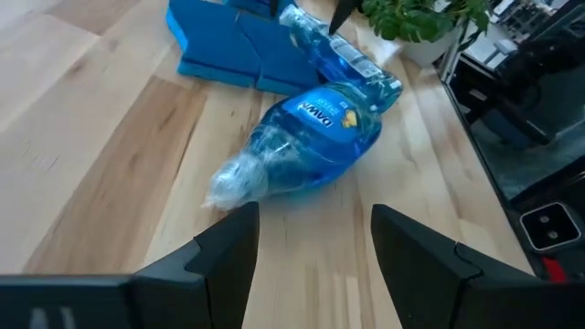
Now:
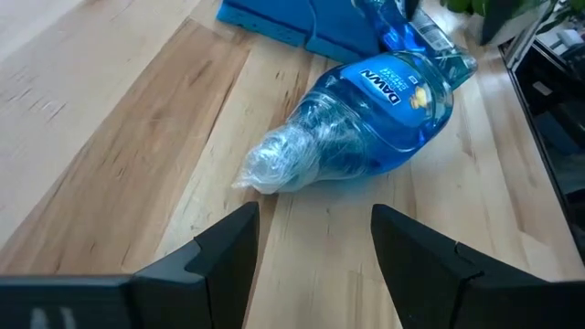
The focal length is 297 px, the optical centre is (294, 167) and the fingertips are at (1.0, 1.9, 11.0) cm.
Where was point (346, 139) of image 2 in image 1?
[288, 158]
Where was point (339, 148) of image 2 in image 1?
[282, 166]
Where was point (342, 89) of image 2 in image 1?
[283, 119]
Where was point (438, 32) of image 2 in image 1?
[367, 62]
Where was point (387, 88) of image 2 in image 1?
[320, 114]
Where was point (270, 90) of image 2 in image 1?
[227, 127]
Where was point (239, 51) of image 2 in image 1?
[199, 97]
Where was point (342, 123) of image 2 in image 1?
[284, 147]
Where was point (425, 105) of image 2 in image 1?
[355, 124]
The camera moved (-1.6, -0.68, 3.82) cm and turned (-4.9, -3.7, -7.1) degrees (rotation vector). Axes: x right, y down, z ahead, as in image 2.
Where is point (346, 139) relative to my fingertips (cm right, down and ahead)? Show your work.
Same point in image 1: (288, 158)
Lens distortion: small
Without the rotation = (288, 158) rotated by (4.9, 3.7, 7.1) degrees = (310, 133)
Shift in x = 310 - 346 = -36 px
Pixels from centre = 310 - 294 = 16 px
Depth = (focal length * move right - pixels from centre * move ahead) / shift = (297 * (-1.6) - 16 * 3.82) / (-36) = (-475.2 - 61.12) / (-36) = -536.32 / (-36) = 14.9 cm
Right of the camera = (x - centre x) * depth / focal length = (346 - 294) * 14.9 / 297 = 2.6 cm
Down from the camera = (y - centre y) * depth / focal length = (139 - 167) * 14.9 / 297 = -1.4 cm
From the fingertips = (right, down, depth) - fingertips = (2.6, -1.4, 14.9) - (1.0, 1.9, 11.0) = (1.6, -3.3, 3.9) cm
Would the fingertips close on that exact spot? no
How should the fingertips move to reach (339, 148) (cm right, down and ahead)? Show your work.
Same point in image 1: (282, 166)
Lens distortion: small
Without the rotation = (282, 166) rotated by (4.9, 3.7, 7.1) degrees = (303, 140)
Shift in x = 303 - 339 = -36 px
Pixels from centre = 303 - 294 = 9 px
Depth = (focal length * move right - pixels from centre * move ahead) / shift = (297 * (-1.6) - 9 * 3.82) / (-36) = (-475.2 - 34.38) / (-36) = -509.58 / (-36) = 14.2 cm
Right of the camera = (x - centre x) * depth / focal length = (339 - 294) * 14.2 / 297 = 2.2 cm
Down from the camera = (y - centre y) * depth / focal length = (148 - 167) * 14.2 / 297 = -0.9 cm
From the fingertips = (right, down, depth) - fingertips = (2.2, -0.9, 14.2) - (1.0, 1.9, 11.0) = (1.2, -2.8, 3.2) cm
Would the fingertips close on that exact spot? no
